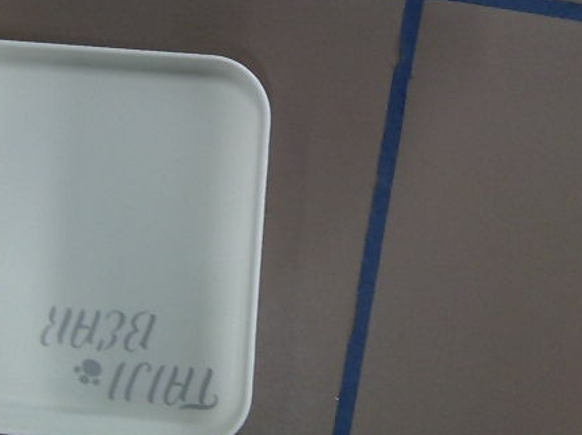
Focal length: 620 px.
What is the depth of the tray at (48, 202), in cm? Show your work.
Actual size ≈ 22.7 cm
Edge pixels: (28, 434), (56, 45)
Size in the image = √((56 − 28)² + (434 − 45)²) = 390 px
Depth = focal length × actual size ÷ size in the image = 620 × 22.7 ÷ 390 = 36.1 cm
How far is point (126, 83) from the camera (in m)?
0.352
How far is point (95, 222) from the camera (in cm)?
35.8
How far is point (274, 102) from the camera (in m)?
0.354
